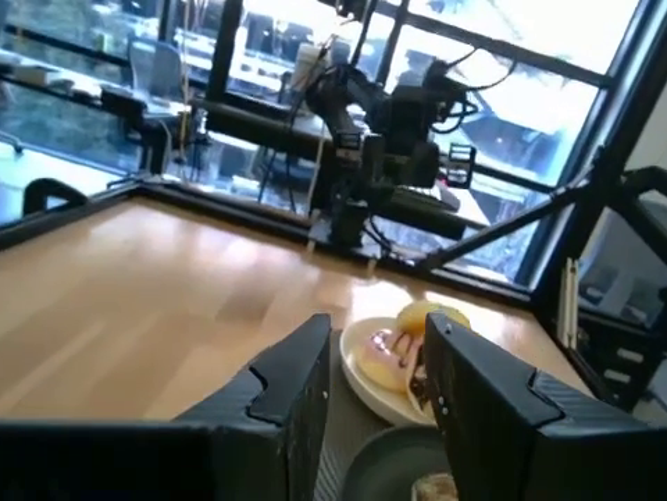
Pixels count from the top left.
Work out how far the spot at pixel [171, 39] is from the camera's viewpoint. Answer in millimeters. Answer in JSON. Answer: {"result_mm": 3310}
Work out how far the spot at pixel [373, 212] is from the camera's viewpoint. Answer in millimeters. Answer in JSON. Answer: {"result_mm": 769}
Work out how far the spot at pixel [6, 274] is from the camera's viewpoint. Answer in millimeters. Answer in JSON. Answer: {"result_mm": 456}
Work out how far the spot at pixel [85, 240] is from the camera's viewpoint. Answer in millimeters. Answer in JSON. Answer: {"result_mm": 579}
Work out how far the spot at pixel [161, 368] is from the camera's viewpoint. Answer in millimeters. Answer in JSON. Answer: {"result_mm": 387}
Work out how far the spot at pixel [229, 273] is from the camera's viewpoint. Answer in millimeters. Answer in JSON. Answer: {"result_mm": 602}
